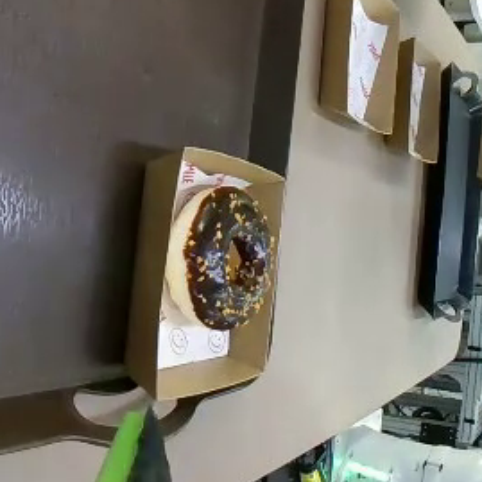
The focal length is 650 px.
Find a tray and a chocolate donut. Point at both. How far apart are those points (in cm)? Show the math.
Tray: at (137, 11), depth ~ 35.8 cm
Chocolate donut: at (217, 287), depth ~ 39.2 cm
Difference in the image plane ~ 17.0 cm
Depth difference = 39.2 - 35.8 = 3.4 cm
Distance = sqrt(difference in the image plane**2 + depth difference**2) = sqrt(17.0**2 + 3.4**2) = 17.3 cm
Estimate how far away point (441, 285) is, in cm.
101.5
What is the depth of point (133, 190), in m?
0.37
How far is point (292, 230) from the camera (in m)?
0.56
